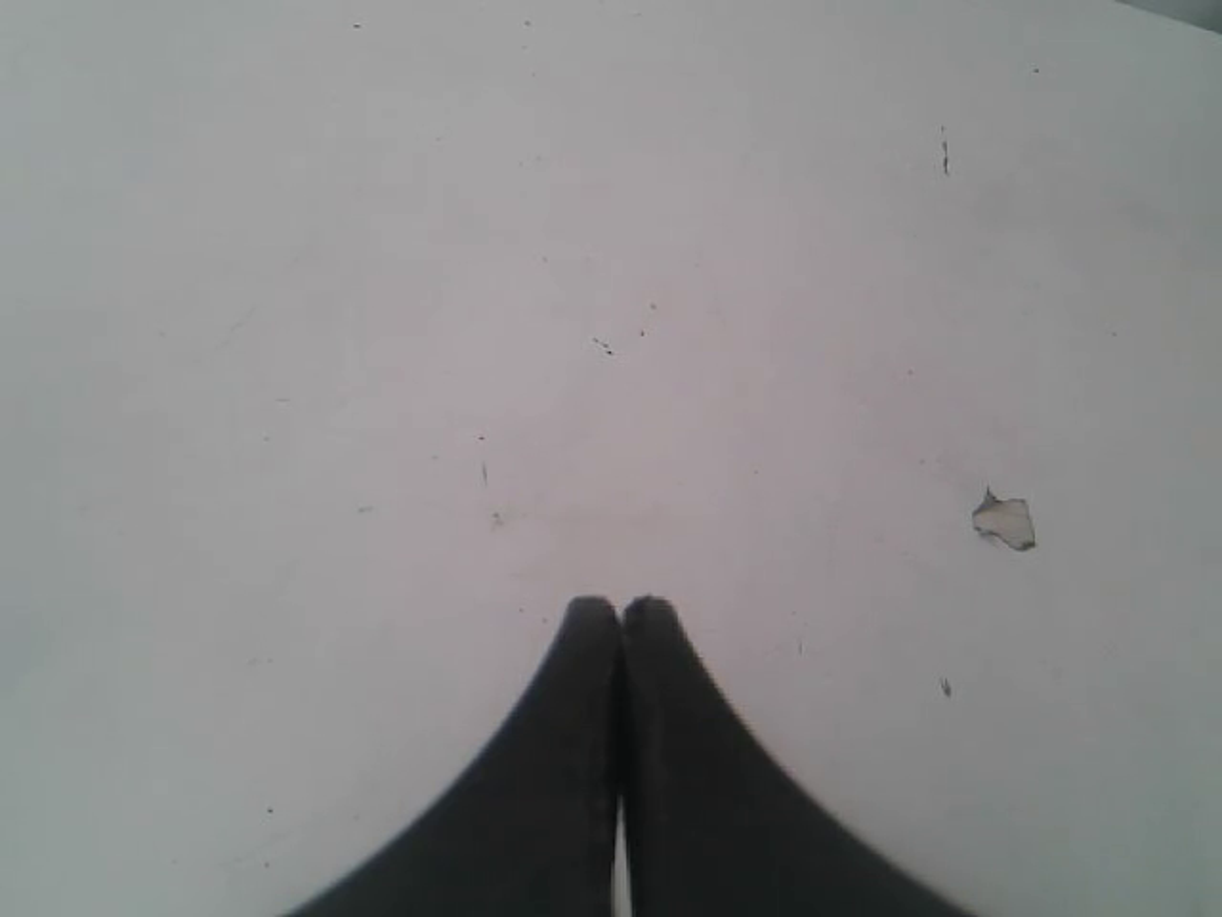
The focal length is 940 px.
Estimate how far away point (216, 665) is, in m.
0.226
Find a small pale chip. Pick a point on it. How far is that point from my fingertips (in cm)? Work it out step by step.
Where the fingertips would meet: pixel (622, 666), depth: about 12.0 cm
Small pale chip: pixel (1003, 518), depth: about 30.8 cm
Forward = object depth - fingertip depth = 30.8 - 12.0 = 18.8 cm
Right of the fingertips: about 12.6 cm
Down from the fingertips: about 0.2 cm
Total distance = sqrt(forward^2 + right^2 + down^2) = sqrt(18.8^2 + 12.6^2 + 0.2^2) = 22.6 cm
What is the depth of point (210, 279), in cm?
30.7
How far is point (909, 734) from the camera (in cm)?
25.0
